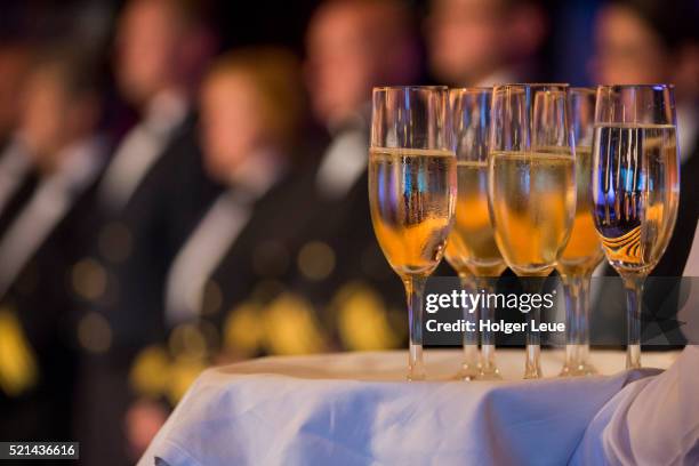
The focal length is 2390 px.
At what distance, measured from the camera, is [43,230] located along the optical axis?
9.18m

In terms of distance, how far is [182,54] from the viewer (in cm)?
909

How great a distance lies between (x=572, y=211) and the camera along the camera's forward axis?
1905mm

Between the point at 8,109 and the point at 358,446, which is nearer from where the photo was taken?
the point at 358,446

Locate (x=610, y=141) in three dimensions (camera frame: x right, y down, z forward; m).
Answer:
(0.20, -0.07, 1.86)

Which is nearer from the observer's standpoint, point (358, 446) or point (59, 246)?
point (358, 446)

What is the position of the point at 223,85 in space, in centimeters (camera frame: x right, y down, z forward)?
(-45, -52, 844)

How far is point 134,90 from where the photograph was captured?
9.34 meters

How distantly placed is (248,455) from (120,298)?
655cm

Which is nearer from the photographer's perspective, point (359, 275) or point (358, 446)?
point (358, 446)

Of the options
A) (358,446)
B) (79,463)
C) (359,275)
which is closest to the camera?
(358,446)

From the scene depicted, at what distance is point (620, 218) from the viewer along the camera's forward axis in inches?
73.4

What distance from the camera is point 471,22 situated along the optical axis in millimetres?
6836

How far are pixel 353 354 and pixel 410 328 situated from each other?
532 mm

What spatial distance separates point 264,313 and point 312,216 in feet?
1.09

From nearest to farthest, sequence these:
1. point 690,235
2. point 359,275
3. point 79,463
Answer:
point 690,235, point 359,275, point 79,463

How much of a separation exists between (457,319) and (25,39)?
795 cm

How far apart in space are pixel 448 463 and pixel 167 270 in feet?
22.7

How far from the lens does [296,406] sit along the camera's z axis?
1.85m

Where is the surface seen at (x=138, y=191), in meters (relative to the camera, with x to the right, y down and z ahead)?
(-0.78, -0.15, 8.81)

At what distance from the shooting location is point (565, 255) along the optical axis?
212 centimetres

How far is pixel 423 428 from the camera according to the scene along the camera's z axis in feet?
5.82

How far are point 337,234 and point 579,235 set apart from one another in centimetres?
488
